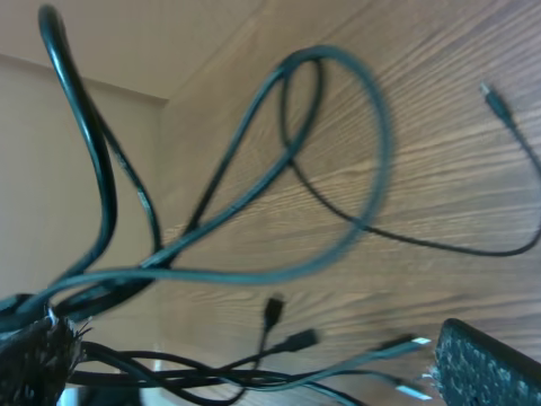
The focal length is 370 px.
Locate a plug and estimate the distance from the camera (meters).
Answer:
(489,95), 0.357 meters

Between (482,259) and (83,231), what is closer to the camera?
(482,259)

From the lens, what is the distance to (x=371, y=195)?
459mm

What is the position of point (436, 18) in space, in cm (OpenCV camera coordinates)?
(18.5, -20.5, 40.8)

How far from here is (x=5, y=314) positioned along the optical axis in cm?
14.5

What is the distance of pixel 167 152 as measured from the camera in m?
1.031

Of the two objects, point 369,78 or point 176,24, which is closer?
point 369,78

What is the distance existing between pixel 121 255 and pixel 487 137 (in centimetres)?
88.8

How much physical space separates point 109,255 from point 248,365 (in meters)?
0.519

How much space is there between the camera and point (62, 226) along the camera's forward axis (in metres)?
0.897

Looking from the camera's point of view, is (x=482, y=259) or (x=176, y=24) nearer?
(x=482, y=259)

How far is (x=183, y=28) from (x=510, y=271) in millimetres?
730

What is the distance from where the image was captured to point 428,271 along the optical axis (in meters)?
0.391

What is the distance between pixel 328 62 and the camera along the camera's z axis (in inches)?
21.17

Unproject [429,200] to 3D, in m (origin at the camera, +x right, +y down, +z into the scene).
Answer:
(0.172, -0.003, 0.397)

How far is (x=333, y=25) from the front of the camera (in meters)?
0.538

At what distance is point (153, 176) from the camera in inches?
42.01

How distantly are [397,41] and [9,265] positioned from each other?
912 millimetres
